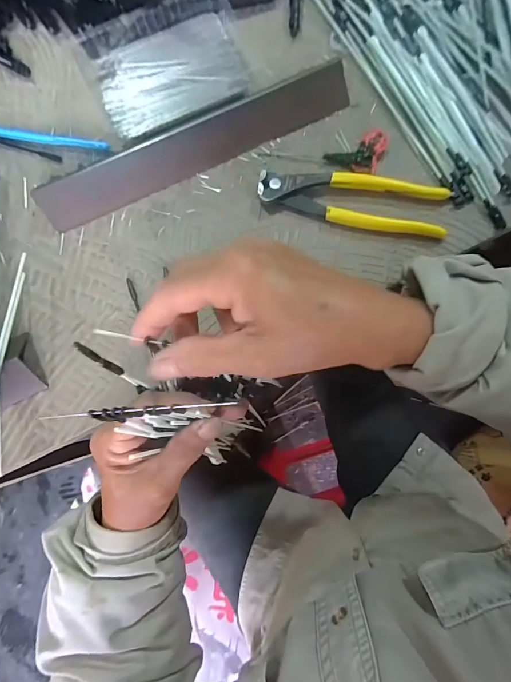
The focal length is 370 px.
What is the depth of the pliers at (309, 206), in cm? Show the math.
Edge pixels: (258, 198), (446, 229)
Actual size across the line of sight ≈ 16.6 cm
Size in pixels = √((446 − 258)² + (229 − 198)²) = 191 px
Depth = focal length × actual size ÷ size in pixels = 370 × 16.6 ÷ 191 = 32.2 cm
